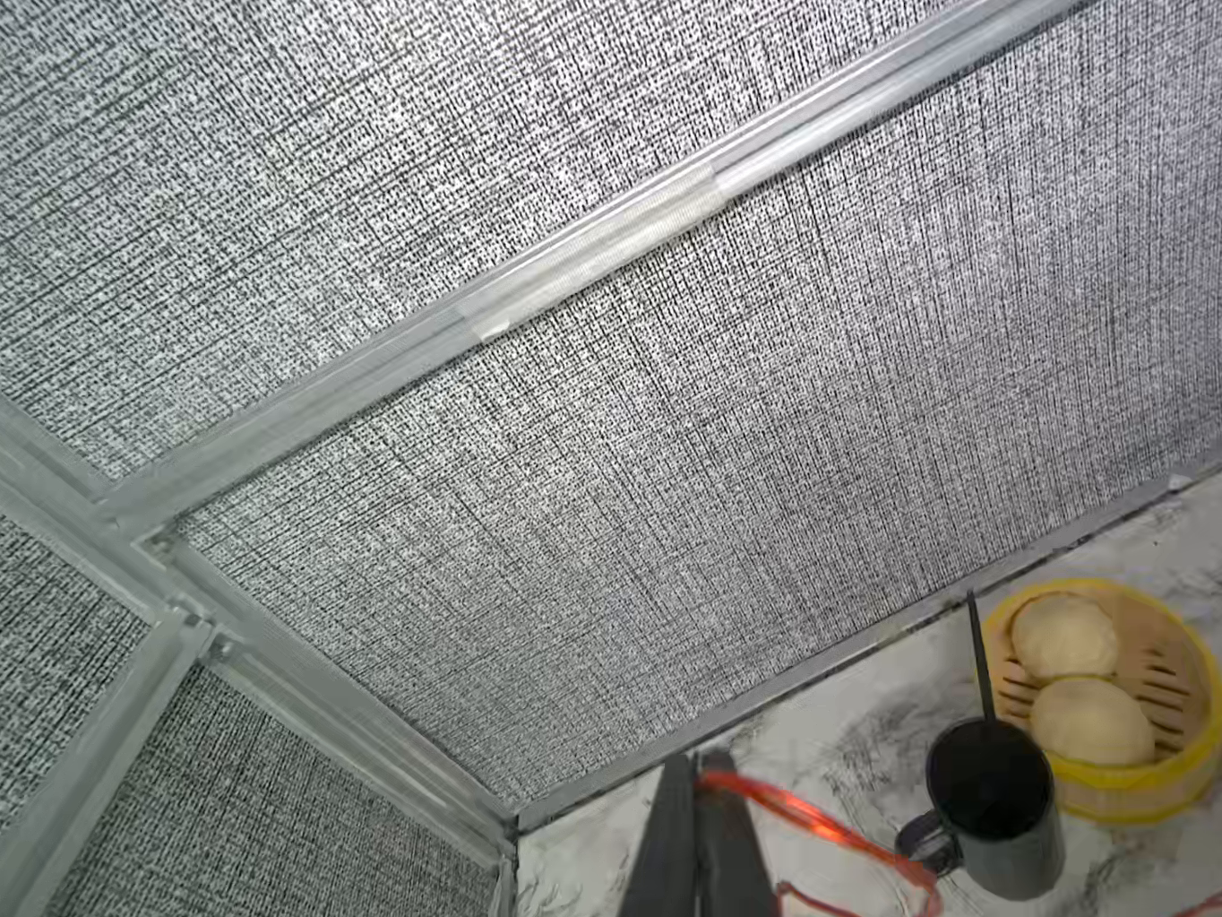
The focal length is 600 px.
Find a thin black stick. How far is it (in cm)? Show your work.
Location: (978, 638)
Edges: (970, 592), (990, 721)
Size in pixels = sqrt((990 - 970)^2 + (721 - 592)^2) = 131 px
Physical size: about 9.0 cm
Distance from the camera = focal length * physical size / size in pixels = 600 * 9.0 / 131 = 41.2 cm
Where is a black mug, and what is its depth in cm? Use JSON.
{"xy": [990, 754], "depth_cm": 43.7}
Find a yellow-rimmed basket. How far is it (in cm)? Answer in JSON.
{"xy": [1169, 671], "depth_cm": 46.4}
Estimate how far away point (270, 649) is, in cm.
52.0
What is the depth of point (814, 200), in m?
0.447
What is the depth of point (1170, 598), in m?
0.525
